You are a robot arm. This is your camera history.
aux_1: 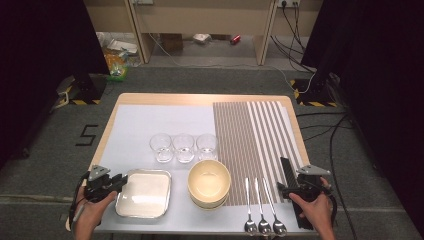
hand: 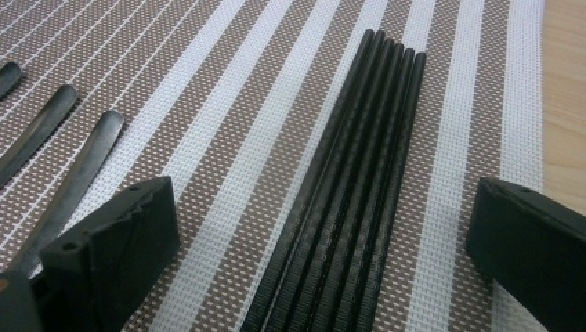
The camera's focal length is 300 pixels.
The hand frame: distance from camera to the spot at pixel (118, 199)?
6.6 cm
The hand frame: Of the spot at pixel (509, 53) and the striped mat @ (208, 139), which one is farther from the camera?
The spot at pixel (509, 53)
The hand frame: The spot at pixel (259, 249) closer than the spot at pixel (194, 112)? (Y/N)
Y
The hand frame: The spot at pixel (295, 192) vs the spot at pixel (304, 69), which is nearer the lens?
The spot at pixel (295, 192)
